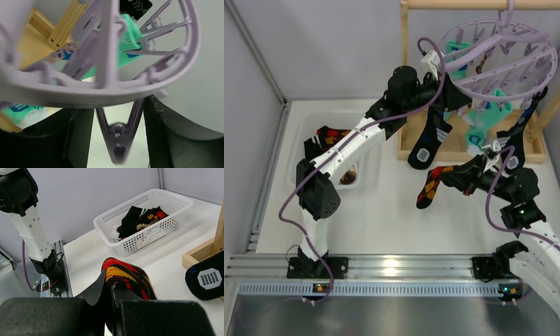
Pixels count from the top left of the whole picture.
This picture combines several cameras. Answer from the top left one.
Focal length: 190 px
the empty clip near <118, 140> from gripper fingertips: 3.6 cm
